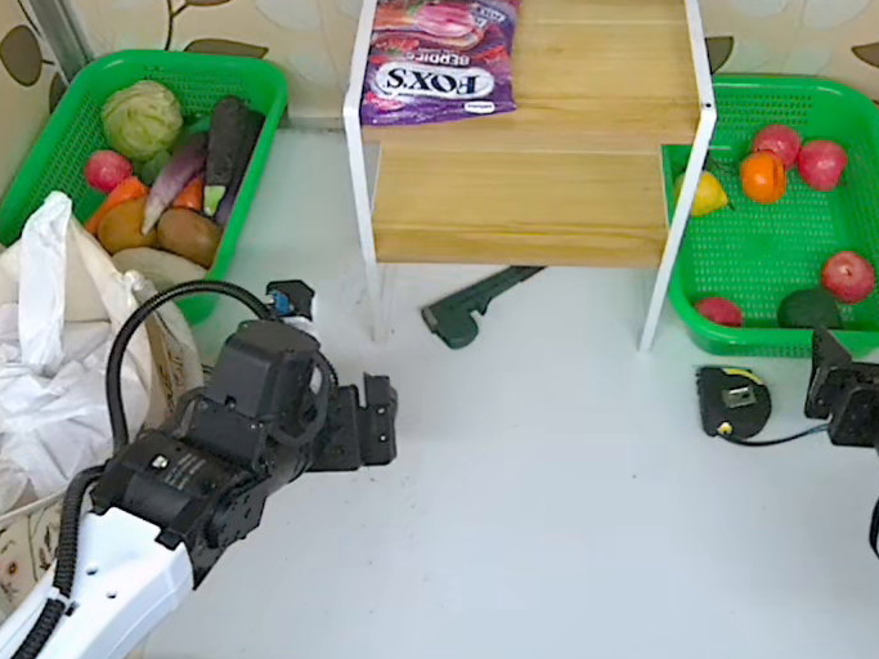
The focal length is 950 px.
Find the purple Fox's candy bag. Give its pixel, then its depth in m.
(420, 64), 0.780 m
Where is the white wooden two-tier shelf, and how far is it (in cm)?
(484, 124), 76.4 cm
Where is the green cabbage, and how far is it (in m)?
(140, 119), 1.125 m
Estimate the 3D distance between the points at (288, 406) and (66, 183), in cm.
63.5
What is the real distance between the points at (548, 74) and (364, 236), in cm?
22.3
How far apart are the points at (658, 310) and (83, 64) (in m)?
0.76
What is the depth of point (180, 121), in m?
1.16
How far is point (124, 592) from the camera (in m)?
0.50
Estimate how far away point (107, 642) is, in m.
0.49
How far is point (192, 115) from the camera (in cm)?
117.0
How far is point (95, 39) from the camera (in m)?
1.17
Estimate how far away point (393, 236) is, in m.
0.91
